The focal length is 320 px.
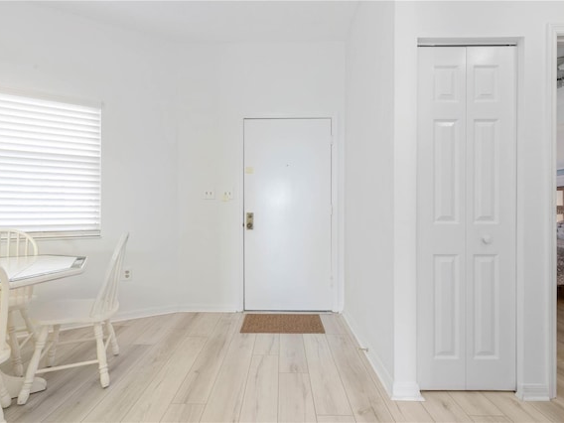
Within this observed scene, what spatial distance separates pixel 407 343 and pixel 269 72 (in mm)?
2775

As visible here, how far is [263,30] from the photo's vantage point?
3.12 m

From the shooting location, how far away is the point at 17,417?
1.58m

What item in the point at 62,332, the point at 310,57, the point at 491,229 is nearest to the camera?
the point at 491,229

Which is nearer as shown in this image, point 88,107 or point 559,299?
point 88,107

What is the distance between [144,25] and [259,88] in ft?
4.04

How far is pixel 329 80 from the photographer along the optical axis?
3345 mm

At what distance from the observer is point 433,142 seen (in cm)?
185

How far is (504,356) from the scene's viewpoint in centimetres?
186

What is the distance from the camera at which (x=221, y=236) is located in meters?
3.35

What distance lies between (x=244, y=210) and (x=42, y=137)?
191 cm

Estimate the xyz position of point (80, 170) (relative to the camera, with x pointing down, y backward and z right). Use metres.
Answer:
(-0.38, -2.90, -1.85)

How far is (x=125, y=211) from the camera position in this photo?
3.07 metres

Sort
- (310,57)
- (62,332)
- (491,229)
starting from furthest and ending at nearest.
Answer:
1. (310,57)
2. (62,332)
3. (491,229)

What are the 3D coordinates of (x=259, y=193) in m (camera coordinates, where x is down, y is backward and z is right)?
(-0.19, -3.34, -0.23)

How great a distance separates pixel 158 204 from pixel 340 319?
213 cm

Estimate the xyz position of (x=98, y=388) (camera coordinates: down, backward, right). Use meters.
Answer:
(1.04, -1.85, -1.07)

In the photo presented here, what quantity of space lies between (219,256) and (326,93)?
2014mm

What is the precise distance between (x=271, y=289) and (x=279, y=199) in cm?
94

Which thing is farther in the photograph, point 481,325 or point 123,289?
point 123,289

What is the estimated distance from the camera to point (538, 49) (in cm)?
182

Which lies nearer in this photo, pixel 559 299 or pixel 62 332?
pixel 62 332

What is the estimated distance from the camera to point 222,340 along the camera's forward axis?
8.54ft
